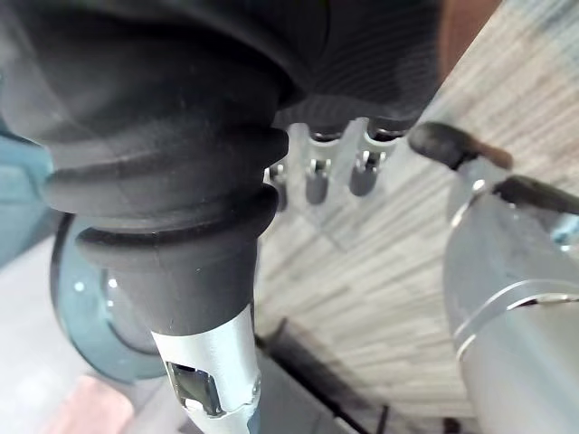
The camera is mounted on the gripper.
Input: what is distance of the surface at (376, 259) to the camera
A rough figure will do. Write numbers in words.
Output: thirty-three inches
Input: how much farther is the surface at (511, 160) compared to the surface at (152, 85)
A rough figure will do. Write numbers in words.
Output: nineteen inches
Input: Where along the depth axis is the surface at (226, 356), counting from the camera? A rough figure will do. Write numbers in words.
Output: three inches
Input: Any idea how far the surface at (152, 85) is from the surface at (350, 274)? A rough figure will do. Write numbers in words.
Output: thirty-seven inches
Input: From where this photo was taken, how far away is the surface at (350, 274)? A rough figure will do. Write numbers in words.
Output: thirty-seven inches
